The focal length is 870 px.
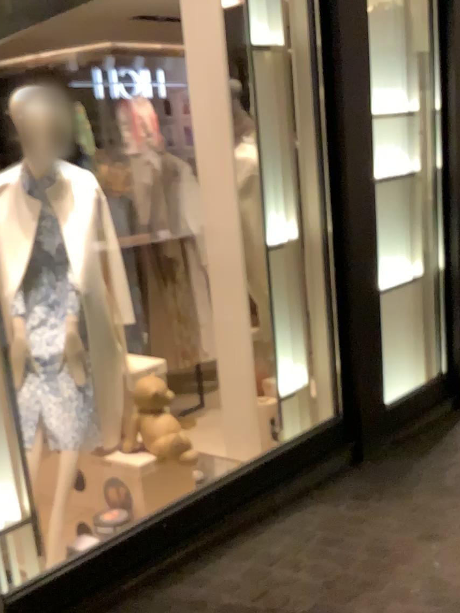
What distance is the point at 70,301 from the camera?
3523 millimetres

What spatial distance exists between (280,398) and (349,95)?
1.43 m

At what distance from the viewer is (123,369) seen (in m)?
3.58

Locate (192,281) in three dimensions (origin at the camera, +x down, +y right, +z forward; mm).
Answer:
(-140, -216, 4968)

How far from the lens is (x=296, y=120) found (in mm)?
3798

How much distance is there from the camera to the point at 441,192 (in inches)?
177

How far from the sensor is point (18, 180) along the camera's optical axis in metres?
3.47

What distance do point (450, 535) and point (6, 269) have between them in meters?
1.96

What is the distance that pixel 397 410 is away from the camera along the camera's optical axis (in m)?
4.31

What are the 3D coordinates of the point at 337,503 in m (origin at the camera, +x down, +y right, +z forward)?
(0.80, 0.43, 3.45)

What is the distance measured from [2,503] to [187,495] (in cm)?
95

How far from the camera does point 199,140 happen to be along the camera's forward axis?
4.09 meters

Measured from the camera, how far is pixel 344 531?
3.18 metres

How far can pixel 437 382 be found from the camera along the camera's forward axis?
4.64m

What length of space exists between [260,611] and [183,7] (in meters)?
2.73

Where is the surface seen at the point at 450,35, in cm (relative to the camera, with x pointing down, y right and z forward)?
(-134, 109, 434)

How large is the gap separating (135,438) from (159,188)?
165cm
